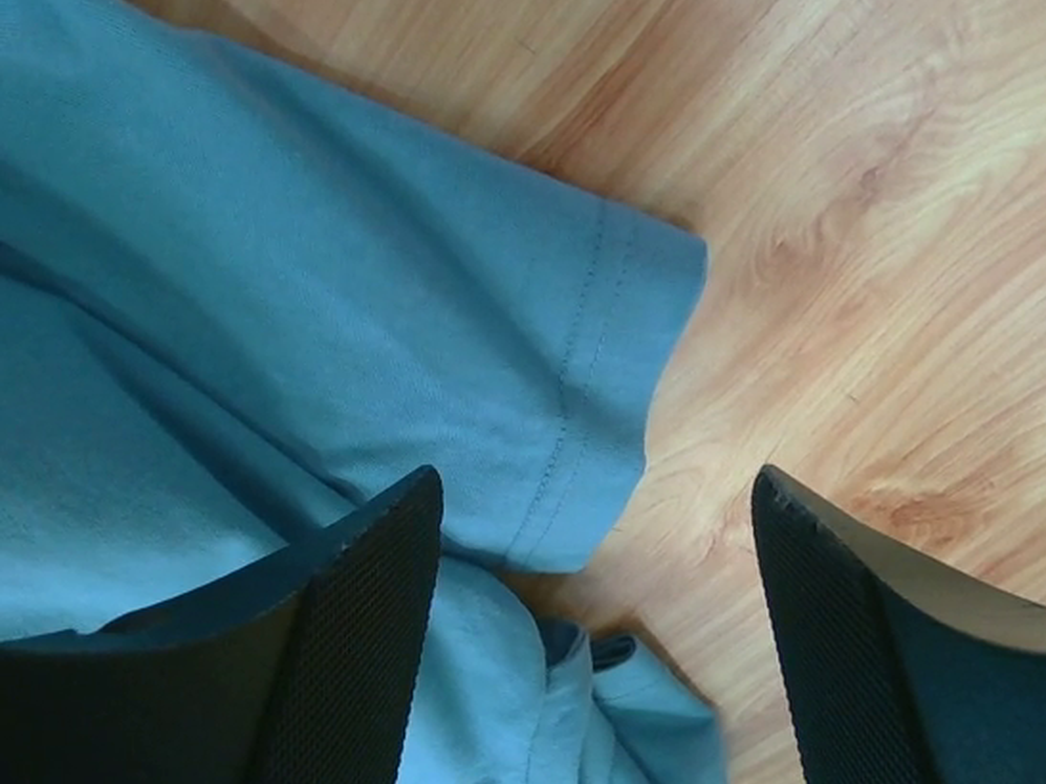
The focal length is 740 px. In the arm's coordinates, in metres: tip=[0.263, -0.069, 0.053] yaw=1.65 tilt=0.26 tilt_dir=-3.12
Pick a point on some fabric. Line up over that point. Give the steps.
Fabric: at (282, 299)
Going straight down, the gripper lands at: (597, 413)
Error right in the image ≈ -0.067 m
Error up in the image ≈ 0.028 m
Image right, in the arm's axes = (cos(yaw), sin(yaw)) = (cos(1.65), sin(1.65)) = (-0.079, 0.997)
Image up, in the arm's axes = (-sin(yaw), cos(yaw)) = (-0.997, -0.079)
Move = error right · image right + error up · image up = -0.067 · (-0.079, 0.997) + 0.028 · (-0.997, -0.079) = (-0.023, -0.069) m
New position = tip + move = (0.263, -0.069) + (-0.023, -0.069) = (0.240, -0.138) m
Distance to move = √((-0.023)² + (-0.069)²) = 0.073 m
Already lined up (within 0.02 m)? 0.073 ≥ 0.02, so no
